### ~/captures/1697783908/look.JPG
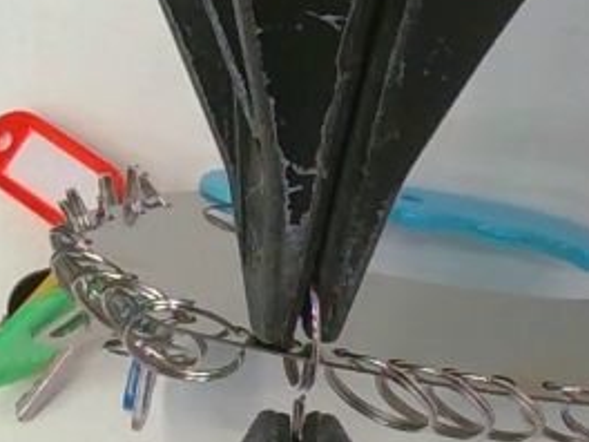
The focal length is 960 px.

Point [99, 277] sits 0.18 metres from the camera.
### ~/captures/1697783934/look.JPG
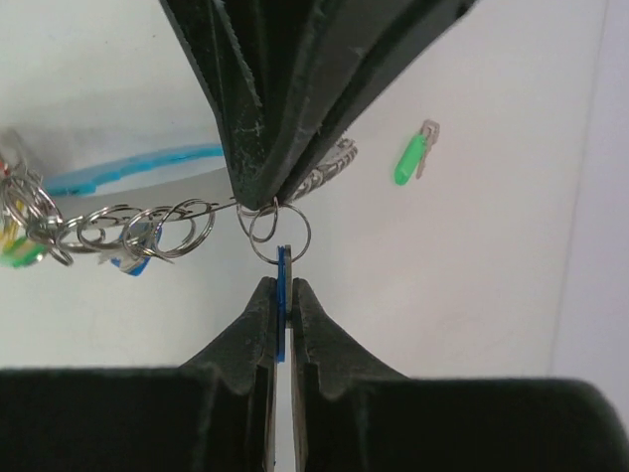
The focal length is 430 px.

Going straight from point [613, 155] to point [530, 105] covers 0.17 metres.
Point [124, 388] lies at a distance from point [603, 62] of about 0.68 metres.
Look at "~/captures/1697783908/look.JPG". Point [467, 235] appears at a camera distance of 0.28 metres.
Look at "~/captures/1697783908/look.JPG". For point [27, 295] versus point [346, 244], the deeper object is point [27, 295].
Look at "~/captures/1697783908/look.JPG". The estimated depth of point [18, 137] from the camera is 0.27 metres.
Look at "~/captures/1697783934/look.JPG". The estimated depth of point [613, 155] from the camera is 0.57 metres.
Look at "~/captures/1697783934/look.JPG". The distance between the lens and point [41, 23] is 0.20 metres.
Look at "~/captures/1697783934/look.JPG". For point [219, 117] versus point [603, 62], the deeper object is point [603, 62].
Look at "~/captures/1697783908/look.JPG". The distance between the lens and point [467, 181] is 0.28 metres.
